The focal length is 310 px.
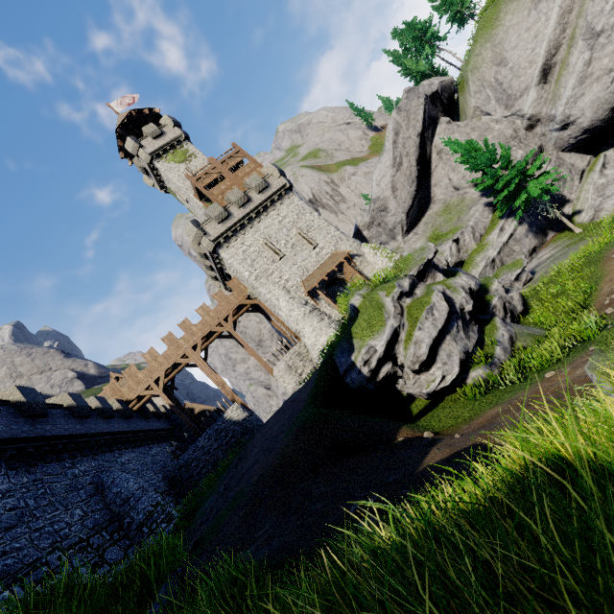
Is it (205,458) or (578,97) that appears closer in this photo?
(205,458)

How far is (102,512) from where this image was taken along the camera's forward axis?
598 inches

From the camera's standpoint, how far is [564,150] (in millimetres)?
28703

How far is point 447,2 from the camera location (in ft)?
121

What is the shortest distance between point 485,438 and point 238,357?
2599 inches

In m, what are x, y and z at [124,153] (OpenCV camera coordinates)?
(-22.81, -19.10, 38.31)

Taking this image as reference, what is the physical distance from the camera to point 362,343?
1191 centimetres

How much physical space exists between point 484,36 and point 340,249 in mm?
27260

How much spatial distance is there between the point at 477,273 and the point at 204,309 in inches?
994

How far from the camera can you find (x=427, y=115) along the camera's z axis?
33.4m

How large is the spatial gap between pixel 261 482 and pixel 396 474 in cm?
512

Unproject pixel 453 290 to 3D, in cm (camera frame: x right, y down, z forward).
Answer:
(666, -76, 1398)

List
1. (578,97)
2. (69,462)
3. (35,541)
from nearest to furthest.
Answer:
(35,541) < (69,462) < (578,97)

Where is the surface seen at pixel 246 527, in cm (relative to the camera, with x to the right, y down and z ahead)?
(-153, 553, 771)

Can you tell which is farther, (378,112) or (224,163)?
(378,112)

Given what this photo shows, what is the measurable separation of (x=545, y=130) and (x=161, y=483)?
1756 inches

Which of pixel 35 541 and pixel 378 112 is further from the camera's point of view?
pixel 378 112

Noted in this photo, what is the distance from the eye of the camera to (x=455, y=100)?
3919 cm

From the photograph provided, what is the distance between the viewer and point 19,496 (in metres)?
12.2

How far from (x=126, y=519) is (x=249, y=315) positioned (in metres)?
43.4

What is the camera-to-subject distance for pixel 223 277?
3372 cm

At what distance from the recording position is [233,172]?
114 feet

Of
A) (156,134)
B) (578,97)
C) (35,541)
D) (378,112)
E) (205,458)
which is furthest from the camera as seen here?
(378,112)
